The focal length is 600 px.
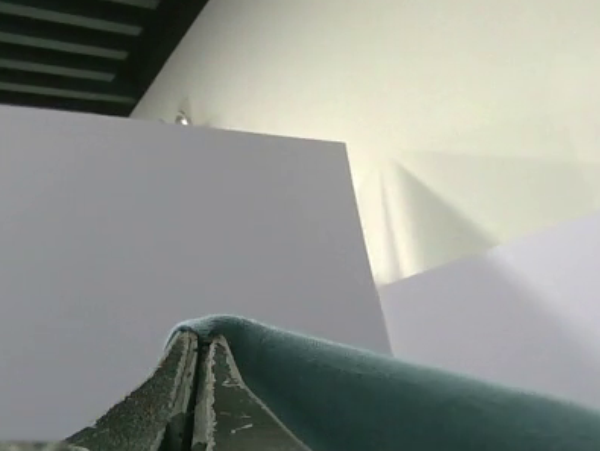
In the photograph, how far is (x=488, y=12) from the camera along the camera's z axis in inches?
47.25

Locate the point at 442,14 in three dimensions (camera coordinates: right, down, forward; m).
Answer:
(0.286, -0.428, 1.289)

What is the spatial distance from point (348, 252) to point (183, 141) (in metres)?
0.390

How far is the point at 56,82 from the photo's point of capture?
2345mm

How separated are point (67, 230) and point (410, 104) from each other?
0.793 meters

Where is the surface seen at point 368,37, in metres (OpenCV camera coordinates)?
(0.156, -0.440, 1.465)

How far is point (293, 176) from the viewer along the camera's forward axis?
1175mm

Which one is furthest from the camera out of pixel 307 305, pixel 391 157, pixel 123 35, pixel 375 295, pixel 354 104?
pixel 123 35

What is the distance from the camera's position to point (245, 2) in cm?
193.5

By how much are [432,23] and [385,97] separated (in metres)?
0.180

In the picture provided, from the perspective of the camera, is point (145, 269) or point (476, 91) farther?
point (476, 91)

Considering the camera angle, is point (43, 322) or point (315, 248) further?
point (315, 248)

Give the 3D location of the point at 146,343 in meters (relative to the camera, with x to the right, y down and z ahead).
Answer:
(-0.236, 0.182, 0.886)

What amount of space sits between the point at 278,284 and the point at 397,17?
69.8 centimetres

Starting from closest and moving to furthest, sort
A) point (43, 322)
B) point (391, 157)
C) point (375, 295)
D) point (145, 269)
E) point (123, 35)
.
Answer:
point (43, 322) < point (145, 269) < point (375, 295) < point (391, 157) < point (123, 35)

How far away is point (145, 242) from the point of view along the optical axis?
941 mm

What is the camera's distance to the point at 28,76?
228.0cm

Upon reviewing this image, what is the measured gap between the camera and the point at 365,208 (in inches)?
55.33

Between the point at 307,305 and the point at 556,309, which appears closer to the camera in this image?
the point at 556,309

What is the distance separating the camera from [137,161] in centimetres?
98.1

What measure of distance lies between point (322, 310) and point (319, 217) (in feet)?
0.611

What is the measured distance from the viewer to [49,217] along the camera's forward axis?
860 mm

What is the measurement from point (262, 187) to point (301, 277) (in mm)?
182
